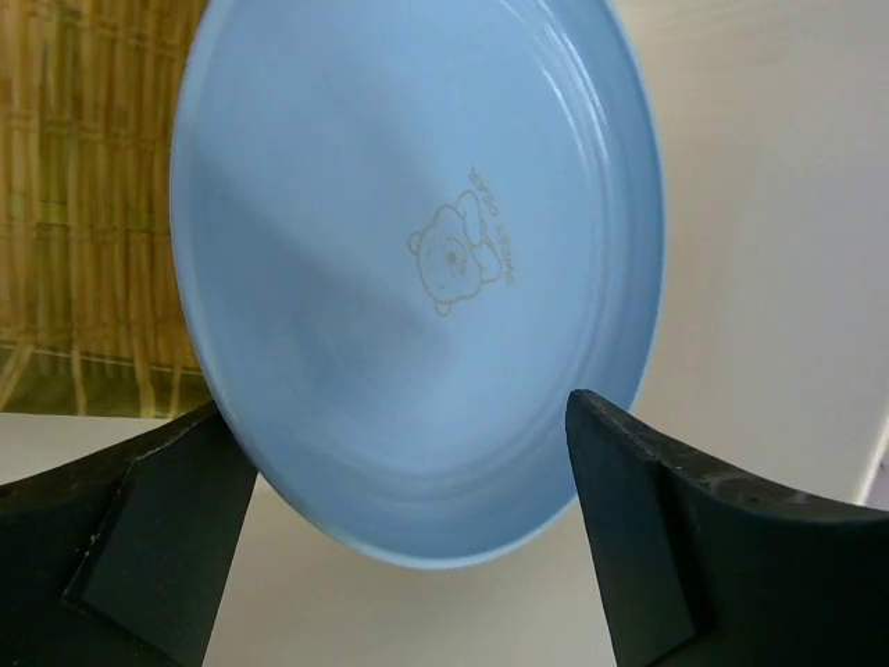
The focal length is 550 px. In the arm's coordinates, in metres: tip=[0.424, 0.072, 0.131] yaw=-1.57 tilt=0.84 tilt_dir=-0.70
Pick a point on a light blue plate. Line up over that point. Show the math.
Light blue plate: at (418, 207)
Going straight down, the gripper lands at: (390, 386)
Offset right in the picture ≈ 0.014 m
Offset up in the picture ≈ 0.050 m
Picture right, in the arm's axes = (cos(yaw), sin(yaw)) = (cos(-1.57), sin(-1.57)) = (0.001, -1.000)
Picture up, in the arm's axes = (-sin(yaw), cos(yaw)) = (1.000, 0.001)
Move = offset right * picture right + offset up * picture up = 0.014 * (0.001, -1.000) + 0.050 * (1.000, 0.001) = (0.050, -0.014) m
New position = tip + move = (0.424, 0.072) + (0.050, -0.014) = (0.474, 0.058) m
Length of the move = sqrt(0.050^2 + (-0.014)^2) = 0.052 m
Lined up before moving (within 0.02 m)? 0.052 >= 0.02, so no
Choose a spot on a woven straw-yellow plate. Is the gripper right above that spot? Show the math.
Woven straw-yellow plate: at (93, 336)
Going straight down, the gripper lands at: (390, 386)
Offset right in the picture ≈ -0.070 m
Offset up in the picture ≈ 0.018 m
Picture right, in the arm's axes = (cos(yaw), sin(yaw)) = (cos(-1.57), sin(-1.57)) = (0.001, -1.000)
Picture up, in the arm's axes = (-sin(yaw), cos(yaw)) = (1.000, 0.001)
Move = offset right * picture right + offset up * picture up = -0.070 * (0.001, -1.000) + 0.018 * (1.000, 0.001) = (0.018, 0.070) m
New position = tip + move = (0.424, 0.072) + (0.018, 0.070) = (0.442, 0.142) m
Length of the move = sqrt(0.018^2 + 0.070^2) = 0.072 m
Lined up (within 0.02 m)? 0.072 >= 0.02, so no
